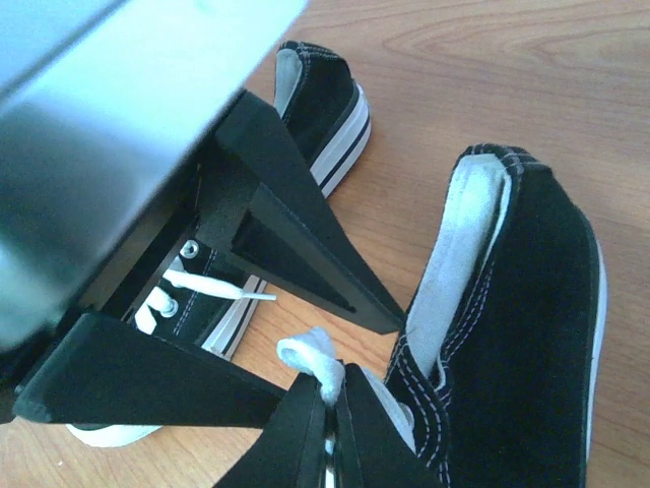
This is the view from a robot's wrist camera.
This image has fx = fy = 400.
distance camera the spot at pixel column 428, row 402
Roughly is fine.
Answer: 0.11 m
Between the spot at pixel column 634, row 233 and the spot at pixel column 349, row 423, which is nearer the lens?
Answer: The spot at pixel column 349, row 423
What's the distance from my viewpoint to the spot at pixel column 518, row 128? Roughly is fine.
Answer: 0.20 m
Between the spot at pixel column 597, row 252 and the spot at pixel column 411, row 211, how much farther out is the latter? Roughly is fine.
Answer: 0.07 m
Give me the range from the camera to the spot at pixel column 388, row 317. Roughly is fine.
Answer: 0.12 m
